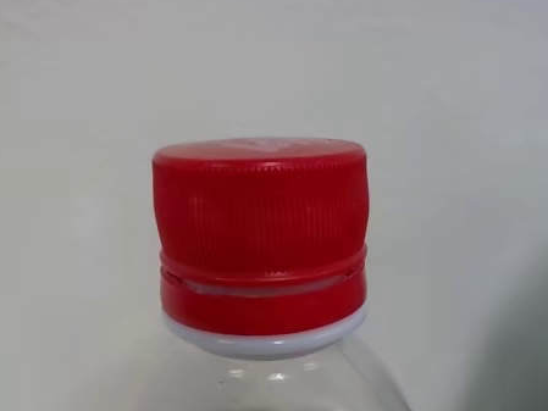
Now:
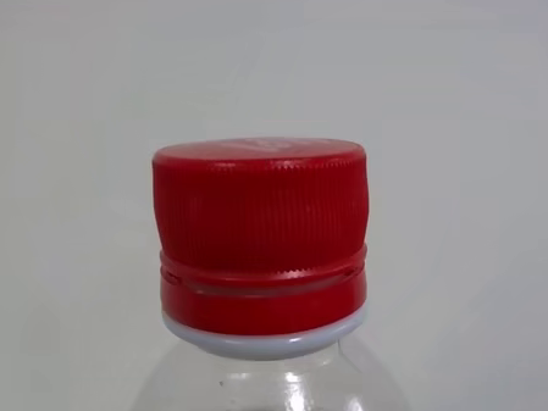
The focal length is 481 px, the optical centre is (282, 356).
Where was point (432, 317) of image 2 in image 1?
out of view
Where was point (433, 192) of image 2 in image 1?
out of view
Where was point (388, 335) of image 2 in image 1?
out of view
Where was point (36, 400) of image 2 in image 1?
out of view
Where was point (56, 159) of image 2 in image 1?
out of view
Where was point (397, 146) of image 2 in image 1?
out of view
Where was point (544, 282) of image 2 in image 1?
out of view
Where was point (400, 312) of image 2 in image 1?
out of view
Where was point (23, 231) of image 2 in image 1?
out of view
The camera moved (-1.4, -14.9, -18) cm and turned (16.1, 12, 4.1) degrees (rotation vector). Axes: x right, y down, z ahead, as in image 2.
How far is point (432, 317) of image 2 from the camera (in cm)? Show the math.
Match in image 1: out of view, so can't triangulate
Depth ≈ 31.2 cm
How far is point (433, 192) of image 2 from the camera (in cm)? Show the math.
Match in image 1: out of view, so can't triangulate
Depth ≈ 28.0 cm
